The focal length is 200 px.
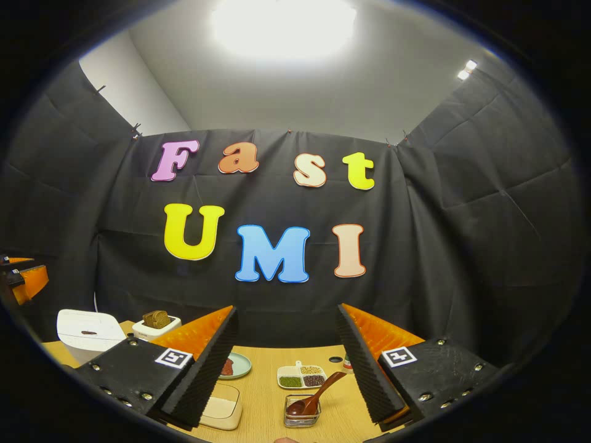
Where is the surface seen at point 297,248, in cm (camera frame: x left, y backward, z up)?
(-0.8, -96.7, -15.2)

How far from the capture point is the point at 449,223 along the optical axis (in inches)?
27.67

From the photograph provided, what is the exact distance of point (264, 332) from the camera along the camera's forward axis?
2.656 feet

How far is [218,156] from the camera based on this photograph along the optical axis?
1.08 m

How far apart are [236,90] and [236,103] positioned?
0.23m

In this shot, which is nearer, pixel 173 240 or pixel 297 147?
pixel 173 240

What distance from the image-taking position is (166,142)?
104.7cm

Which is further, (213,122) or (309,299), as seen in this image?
(213,122)

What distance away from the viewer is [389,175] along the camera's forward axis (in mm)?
1167

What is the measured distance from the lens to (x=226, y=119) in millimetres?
2382

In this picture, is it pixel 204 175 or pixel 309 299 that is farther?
pixel 204 175

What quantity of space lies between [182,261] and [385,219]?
3.634ft

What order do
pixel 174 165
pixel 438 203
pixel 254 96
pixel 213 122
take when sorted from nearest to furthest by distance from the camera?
1. pixel 438 203
2. pixel 174 165
3. pixel 254 96
4. pixel 213 122

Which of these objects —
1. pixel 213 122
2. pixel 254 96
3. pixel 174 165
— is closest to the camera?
pixel 174 165

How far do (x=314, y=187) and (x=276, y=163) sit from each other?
0.28 metres

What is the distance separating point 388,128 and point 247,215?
2449 millimetres

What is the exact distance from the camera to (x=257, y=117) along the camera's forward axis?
93.62 inches

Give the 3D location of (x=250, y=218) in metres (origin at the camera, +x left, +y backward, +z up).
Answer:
(0.225, -0.986, 0.016)

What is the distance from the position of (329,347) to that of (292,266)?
0.49 metres

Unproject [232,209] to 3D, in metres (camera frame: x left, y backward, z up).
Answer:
(0.324, -0.986, 0.071)

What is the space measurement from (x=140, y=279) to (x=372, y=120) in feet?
9.78

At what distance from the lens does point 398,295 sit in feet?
2.70

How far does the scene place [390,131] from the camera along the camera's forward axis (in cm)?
229.9
